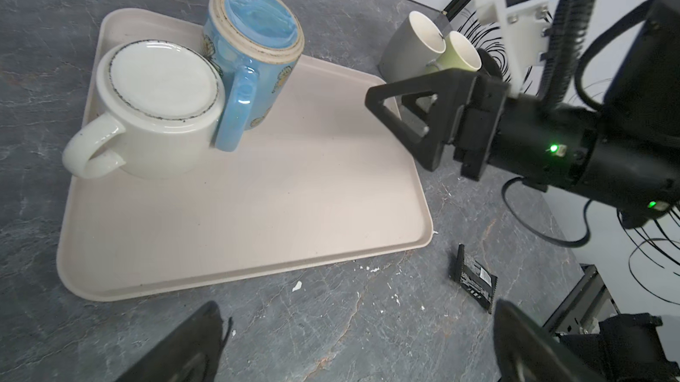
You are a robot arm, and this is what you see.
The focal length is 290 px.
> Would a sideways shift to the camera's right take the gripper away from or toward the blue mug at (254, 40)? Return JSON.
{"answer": "away from"}
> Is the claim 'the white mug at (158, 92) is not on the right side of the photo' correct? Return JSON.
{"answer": "yes"}
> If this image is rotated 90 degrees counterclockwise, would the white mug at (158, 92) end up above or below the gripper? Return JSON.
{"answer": "below"}
